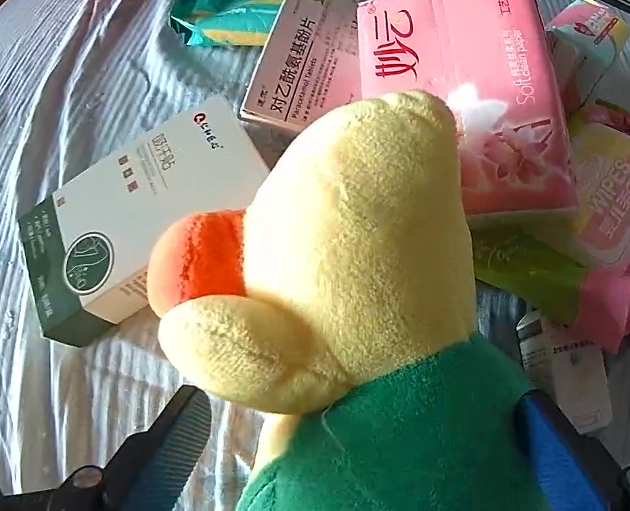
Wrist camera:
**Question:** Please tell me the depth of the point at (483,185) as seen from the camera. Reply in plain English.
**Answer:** It's about 149 mm away.

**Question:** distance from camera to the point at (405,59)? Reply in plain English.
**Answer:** About 166 mm from the camera.

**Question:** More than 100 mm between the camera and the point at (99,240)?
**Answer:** Yes.

